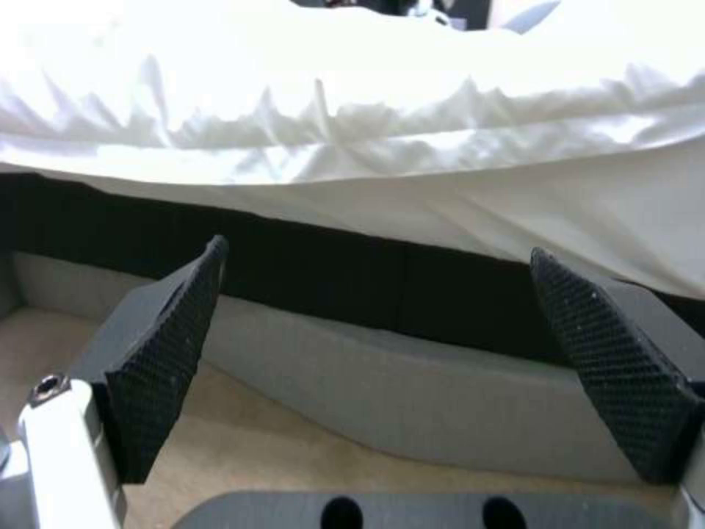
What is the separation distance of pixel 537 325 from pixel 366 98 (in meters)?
0.376

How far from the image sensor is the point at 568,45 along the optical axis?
1.460ft

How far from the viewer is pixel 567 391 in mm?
590

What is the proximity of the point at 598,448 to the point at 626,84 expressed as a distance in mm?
473

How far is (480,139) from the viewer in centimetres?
42.6

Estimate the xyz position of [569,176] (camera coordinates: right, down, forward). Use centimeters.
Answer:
(28.2, -8.6, 46.7)

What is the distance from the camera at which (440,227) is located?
50.9 cm

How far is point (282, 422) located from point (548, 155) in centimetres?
54.4

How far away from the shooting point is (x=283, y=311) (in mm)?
607

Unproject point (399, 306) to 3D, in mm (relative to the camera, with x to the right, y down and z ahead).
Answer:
(72, 51, 577)

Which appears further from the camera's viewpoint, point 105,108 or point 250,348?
point 250,348

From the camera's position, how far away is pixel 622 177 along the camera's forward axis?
466 millimetres

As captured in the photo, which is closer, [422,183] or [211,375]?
[422,183]

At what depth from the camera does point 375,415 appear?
622mm

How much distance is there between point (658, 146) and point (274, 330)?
0.579 metres

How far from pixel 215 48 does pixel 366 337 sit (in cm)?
38.3

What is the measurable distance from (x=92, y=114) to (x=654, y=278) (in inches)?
30.57

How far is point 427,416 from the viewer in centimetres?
61.0

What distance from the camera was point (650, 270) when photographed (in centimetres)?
49.6

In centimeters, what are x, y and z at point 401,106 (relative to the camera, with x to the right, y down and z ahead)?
(5.6, -14.1, 42.7)

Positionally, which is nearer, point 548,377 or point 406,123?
point 406,123
